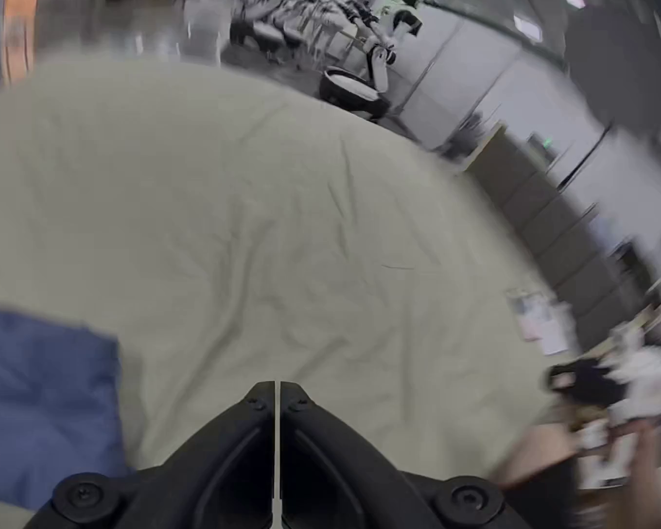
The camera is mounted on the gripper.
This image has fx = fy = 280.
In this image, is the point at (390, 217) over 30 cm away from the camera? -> yes
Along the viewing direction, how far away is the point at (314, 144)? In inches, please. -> roughly 26 in
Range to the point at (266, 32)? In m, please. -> roughly 2.68 m
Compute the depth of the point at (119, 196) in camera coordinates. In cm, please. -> roughly 29 cm
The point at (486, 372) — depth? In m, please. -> roughly 0.45 m
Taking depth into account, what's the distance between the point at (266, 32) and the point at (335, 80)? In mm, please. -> roughly 1532 mm
